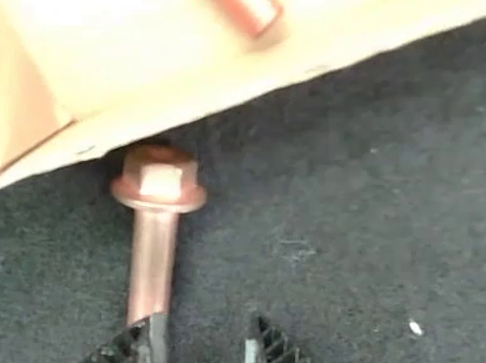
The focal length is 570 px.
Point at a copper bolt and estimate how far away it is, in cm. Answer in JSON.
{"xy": [159, 186], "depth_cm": 12.4}
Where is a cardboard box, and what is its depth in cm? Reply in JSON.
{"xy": [116, 61], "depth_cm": 12.3}
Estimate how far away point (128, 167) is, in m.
0.125
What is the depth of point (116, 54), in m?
0.122
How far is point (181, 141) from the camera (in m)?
0.125
